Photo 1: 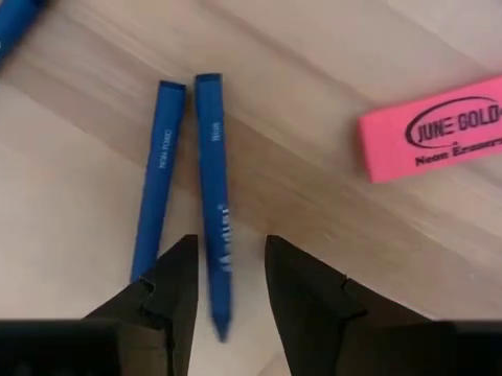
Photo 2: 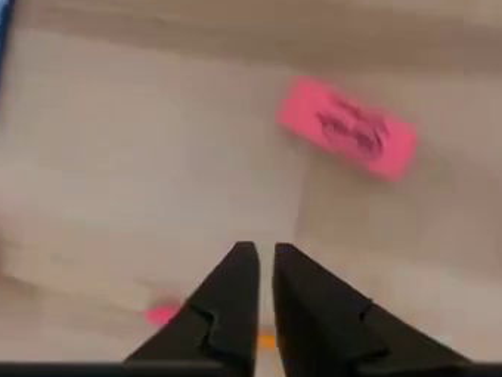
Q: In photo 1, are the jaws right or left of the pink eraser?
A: left
